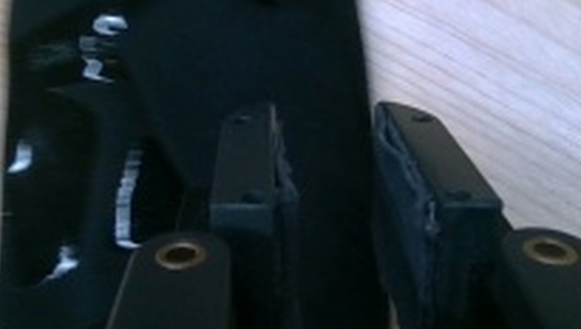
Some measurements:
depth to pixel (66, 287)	0.141 m
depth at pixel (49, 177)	0.156 m
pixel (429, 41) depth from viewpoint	0.153 m
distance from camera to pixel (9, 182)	0.159 m
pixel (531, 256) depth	0.069 m
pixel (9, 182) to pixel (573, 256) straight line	0.137 m
